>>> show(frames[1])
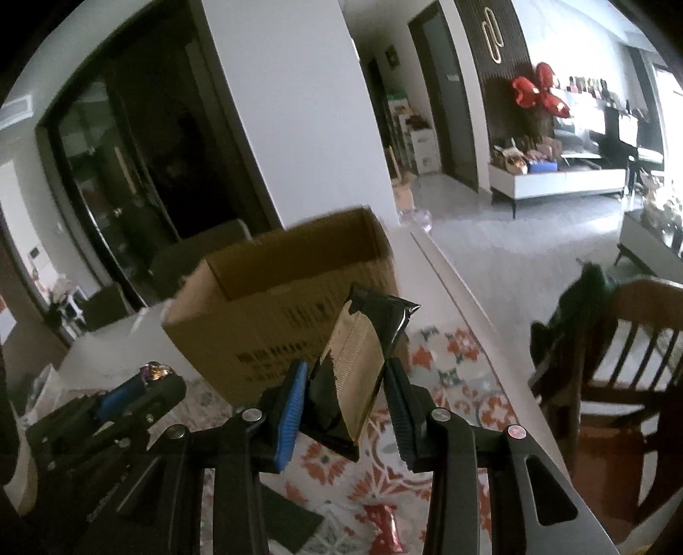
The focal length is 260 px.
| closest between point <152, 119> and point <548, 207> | Point <152, 119>. |
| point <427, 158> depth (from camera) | 294 centimetres. |
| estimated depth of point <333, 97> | 94 centimetres. |
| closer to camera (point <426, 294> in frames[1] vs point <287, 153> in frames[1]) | Point <426, 294> in frames[1]. |
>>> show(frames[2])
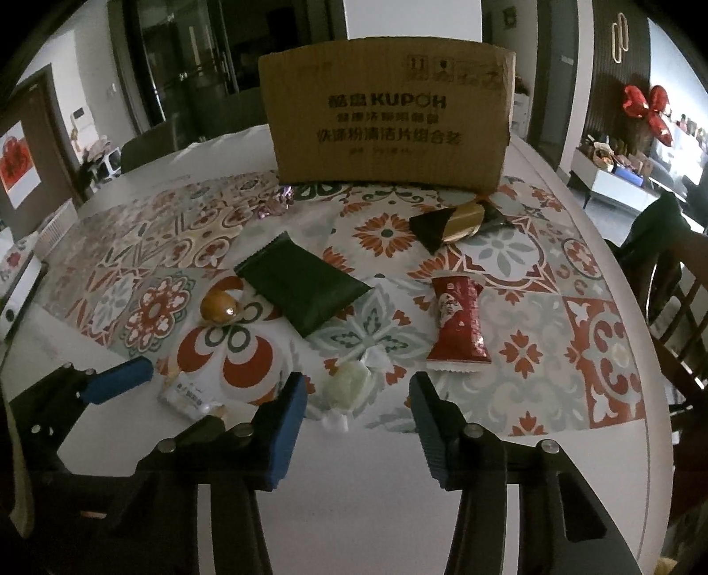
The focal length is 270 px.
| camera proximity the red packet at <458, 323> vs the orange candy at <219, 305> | The red packet. |
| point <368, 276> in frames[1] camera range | 19 centimetres. |
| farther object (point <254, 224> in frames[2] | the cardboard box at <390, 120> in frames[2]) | Point <254, 224> in frames[2]. |
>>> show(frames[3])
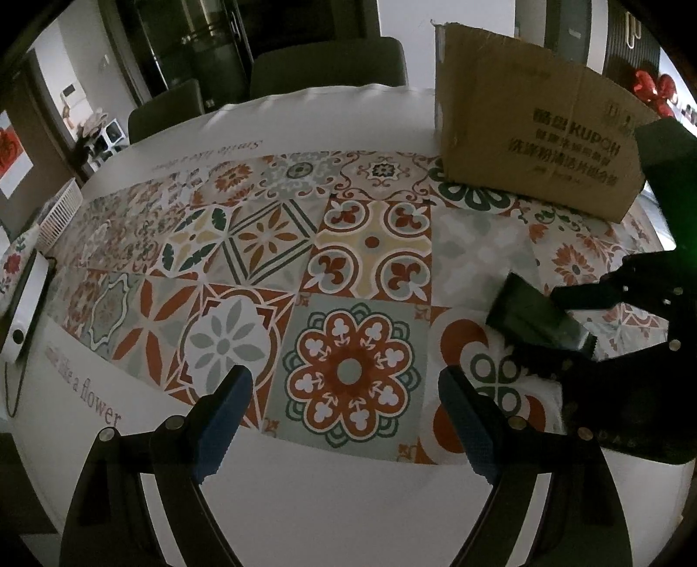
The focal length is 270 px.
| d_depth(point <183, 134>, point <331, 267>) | 25 centimetres. |
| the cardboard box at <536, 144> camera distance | 15 centimetres. |
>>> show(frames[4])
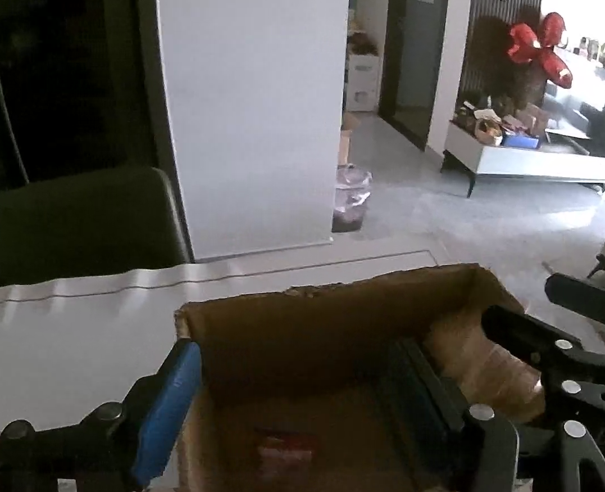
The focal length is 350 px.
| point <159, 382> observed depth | 9 centimetres. |
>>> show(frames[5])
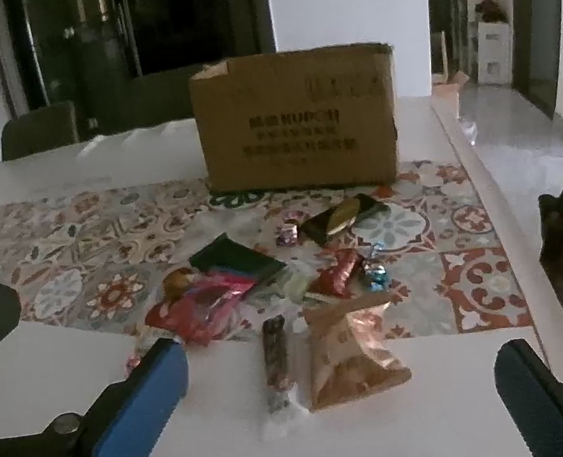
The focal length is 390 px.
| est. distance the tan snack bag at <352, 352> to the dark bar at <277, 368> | 5 centimetres. |
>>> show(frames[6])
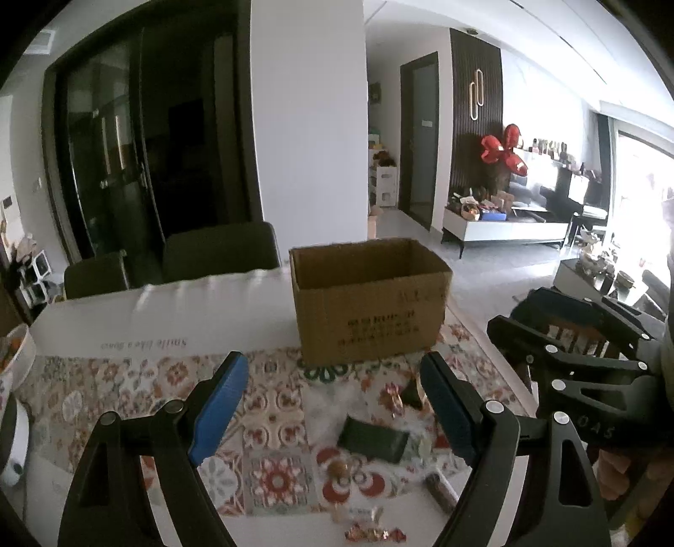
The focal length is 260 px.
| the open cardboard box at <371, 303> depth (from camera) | 35 centimetres. |
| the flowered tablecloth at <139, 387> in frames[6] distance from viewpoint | 35 centimetres. |
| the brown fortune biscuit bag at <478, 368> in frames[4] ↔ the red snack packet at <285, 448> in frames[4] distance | 17 centimetres. |
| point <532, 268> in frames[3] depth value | 17 centimetres. |
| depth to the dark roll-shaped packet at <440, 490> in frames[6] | 21 centimetres. |
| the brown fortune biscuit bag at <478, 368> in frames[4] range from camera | 21 centimetres. |
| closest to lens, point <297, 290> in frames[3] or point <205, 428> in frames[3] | Point <205, 428> in frames[3]. |
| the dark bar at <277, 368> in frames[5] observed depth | 25 centimetres. |
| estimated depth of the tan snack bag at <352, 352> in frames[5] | 23 centimetres. |
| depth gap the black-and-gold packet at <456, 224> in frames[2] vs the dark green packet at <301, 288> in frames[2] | 3 centimetres. |
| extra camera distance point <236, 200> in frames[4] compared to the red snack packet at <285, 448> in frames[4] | 104 centimetres. |
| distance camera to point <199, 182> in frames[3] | 29 centimetres. |
